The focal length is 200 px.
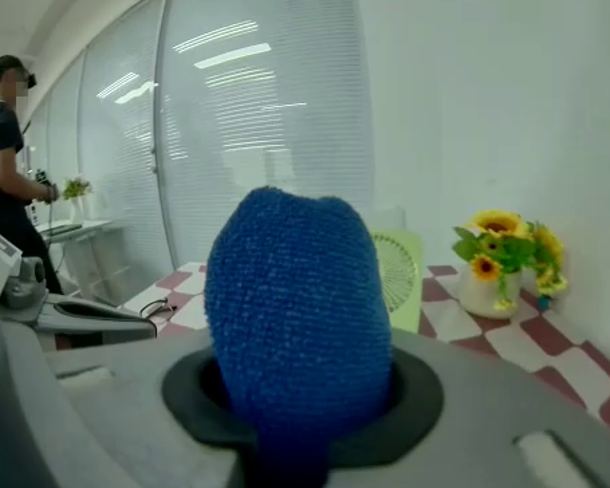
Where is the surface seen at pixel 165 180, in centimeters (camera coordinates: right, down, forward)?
(-73.4, -31.4, 89.9)

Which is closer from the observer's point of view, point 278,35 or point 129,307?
point 129,307

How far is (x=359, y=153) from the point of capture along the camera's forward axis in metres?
0.708

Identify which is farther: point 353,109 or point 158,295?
point 353,109

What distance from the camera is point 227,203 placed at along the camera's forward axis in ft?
2.868

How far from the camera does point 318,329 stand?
57 mm

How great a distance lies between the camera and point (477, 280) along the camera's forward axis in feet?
0.784

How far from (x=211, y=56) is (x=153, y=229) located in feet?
3.188

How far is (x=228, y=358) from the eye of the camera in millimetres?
58

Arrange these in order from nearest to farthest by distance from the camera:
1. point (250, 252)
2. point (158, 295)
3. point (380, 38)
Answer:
point (250, 252) → point (158, 295) → point (380, 38)

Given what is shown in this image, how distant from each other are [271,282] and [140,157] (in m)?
1.322

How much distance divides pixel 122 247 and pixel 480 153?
204.1cm

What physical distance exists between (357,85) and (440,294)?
0.762 metres

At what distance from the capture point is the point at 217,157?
811mm

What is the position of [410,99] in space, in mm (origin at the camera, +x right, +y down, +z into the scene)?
(400, -527, 582)

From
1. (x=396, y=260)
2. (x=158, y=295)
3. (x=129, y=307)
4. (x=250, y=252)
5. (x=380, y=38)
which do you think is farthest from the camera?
(x=380, y=38)

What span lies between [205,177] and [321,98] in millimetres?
622

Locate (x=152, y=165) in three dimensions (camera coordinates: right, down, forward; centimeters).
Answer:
(-82.7, -39.6, 87.9)

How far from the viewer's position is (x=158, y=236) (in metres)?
1.015

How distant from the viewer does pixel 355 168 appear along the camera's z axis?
2.394ft

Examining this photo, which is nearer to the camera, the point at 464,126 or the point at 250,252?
the point at 250,252

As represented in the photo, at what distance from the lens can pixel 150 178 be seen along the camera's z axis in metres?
0.907

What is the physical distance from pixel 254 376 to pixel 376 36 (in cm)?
99.3
